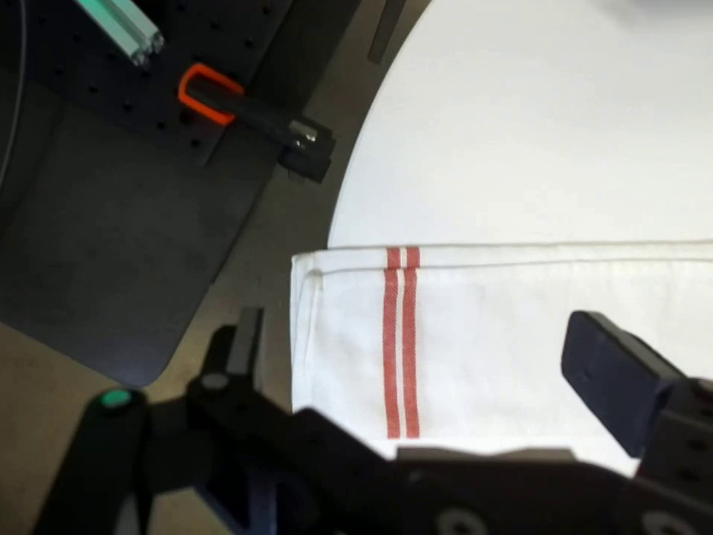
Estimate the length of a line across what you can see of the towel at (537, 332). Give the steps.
Physical size ≈ 14.6 cm
Opposite edges: (536, 245), (540, 447)
Size in pixels = √((540 - 536)² + (447 - 245)²) = 202 px
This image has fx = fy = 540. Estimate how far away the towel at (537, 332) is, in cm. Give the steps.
Distance from the camera = focal length × physical size / size in pixels = 540 × 14.6 / 202 = 39.0 cm
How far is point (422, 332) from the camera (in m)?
0.392
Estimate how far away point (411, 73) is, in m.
0.386
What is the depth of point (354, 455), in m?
0.088
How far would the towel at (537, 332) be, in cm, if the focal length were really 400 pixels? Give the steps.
Distance from the camera = focal length × physical size / size in pixels = 400 × 14.6 / 202 = 28.9 cm
